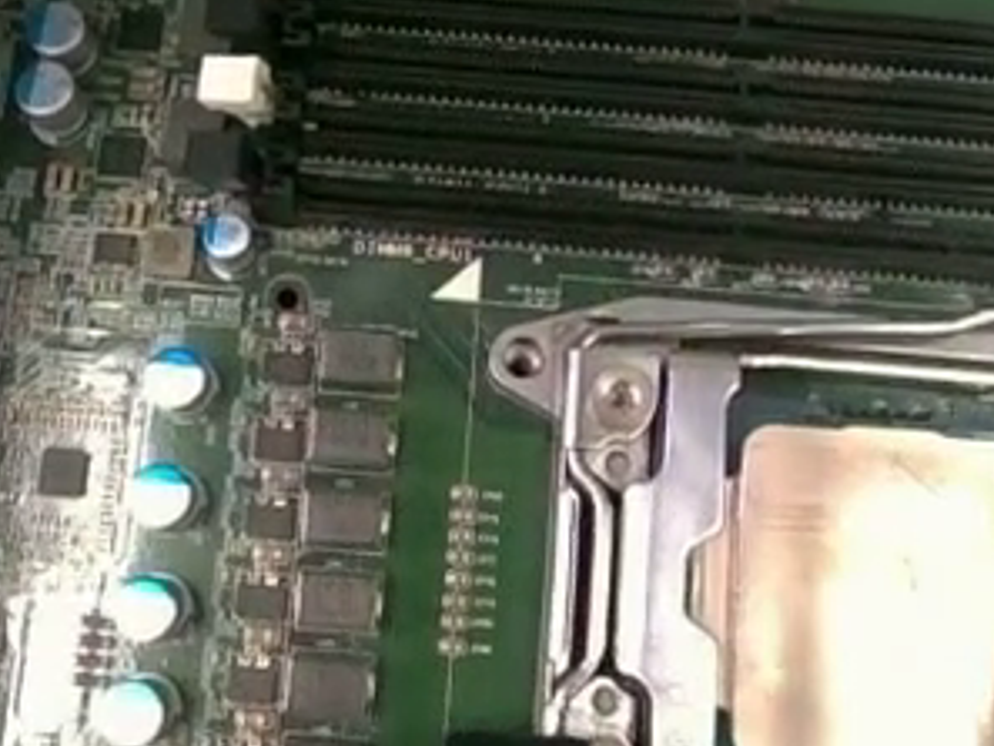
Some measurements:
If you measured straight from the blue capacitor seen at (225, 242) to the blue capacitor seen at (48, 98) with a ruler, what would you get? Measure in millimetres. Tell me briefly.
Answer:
Roughly 32 mm in a straight line.
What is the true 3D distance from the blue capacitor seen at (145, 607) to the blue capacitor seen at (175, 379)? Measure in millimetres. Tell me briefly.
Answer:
28 mm
